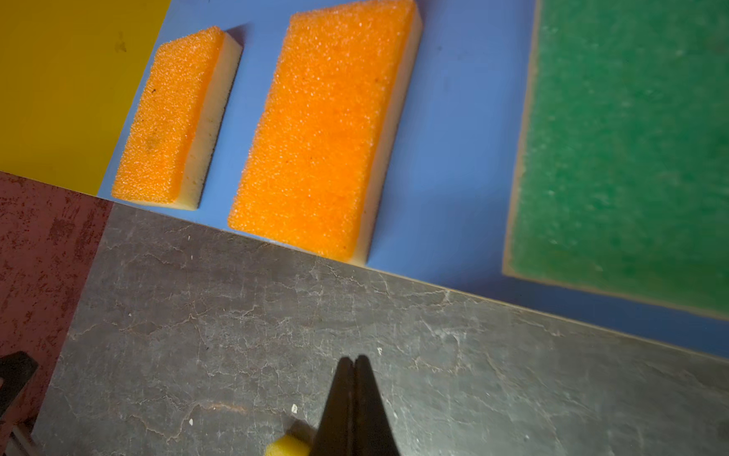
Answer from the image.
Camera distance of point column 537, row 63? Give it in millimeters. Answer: Around 99 mm.
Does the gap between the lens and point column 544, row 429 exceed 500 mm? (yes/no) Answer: No.
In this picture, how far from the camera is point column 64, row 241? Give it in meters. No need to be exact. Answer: 0.48 m.
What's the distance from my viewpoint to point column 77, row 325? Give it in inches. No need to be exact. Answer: Estimated at 18 in.
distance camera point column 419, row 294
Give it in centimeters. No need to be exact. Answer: Around 26 cm.
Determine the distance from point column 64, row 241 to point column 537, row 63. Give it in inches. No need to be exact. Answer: Around 28 in, point to point.
